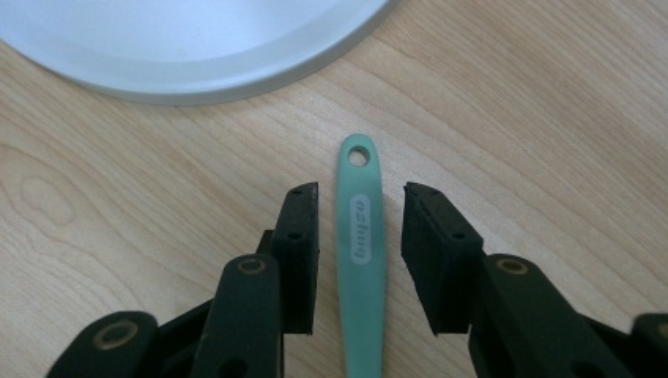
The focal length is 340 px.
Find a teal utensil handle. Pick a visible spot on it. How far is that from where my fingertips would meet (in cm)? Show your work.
Where the fingertips would meet: at (360, 208), depth ≈ 11.2 cm
Teal utensil handle: at (361, 307), depth ≈ 12.0 cm
Forward = object depth - fingertip depth = 12.0 - 11.2 = 0.8 cm
Right of the fingertips ≈ 0.1 cm
Down from the fingertips ≈ 3.5 cm
Straight-line distance = √(forward² + right² + down²) = √(0.8² + 0.1² + 3.5²) = 3.6 cm
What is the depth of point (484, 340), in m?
0.07
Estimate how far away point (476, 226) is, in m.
0.13
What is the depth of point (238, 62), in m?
0.12
